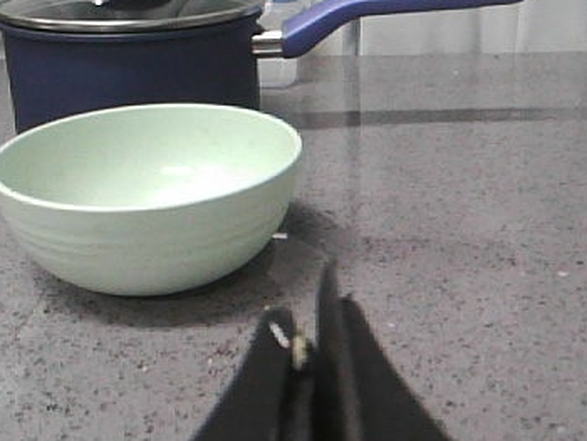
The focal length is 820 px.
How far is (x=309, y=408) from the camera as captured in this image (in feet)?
0.31

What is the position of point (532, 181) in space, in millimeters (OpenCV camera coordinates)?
(130, -21, 444)

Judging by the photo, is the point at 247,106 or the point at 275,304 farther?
the point at 247,106

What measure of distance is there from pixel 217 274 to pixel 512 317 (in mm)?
117

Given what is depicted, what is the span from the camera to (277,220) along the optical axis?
0.34 meters

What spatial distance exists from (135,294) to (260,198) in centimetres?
6.5

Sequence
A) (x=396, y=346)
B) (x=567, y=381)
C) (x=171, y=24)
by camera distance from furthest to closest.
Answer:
(x=171, y=24)
(x=396, y=346)
(x=567, y=381)

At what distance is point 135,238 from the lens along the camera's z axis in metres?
0.30

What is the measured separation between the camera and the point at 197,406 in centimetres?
28.2

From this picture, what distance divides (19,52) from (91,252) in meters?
0.22

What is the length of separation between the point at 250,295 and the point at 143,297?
0.149ft

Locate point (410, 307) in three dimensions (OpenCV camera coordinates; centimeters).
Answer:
(4.6, 3.4, 33.1)

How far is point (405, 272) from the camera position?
0.36 m

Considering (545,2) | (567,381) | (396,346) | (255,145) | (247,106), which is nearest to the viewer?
(567,381)

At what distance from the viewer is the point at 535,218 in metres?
0.40

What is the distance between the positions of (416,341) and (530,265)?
0.08 metres

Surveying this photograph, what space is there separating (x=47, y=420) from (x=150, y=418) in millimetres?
34

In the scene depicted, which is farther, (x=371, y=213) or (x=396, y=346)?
(x=371, y=213)

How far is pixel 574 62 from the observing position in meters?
0.69

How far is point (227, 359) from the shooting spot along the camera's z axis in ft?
1.00

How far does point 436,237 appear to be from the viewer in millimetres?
389

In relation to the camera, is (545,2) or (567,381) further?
(545,2)

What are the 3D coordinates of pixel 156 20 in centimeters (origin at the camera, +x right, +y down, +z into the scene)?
(-7.6, -11.0, 44.8)
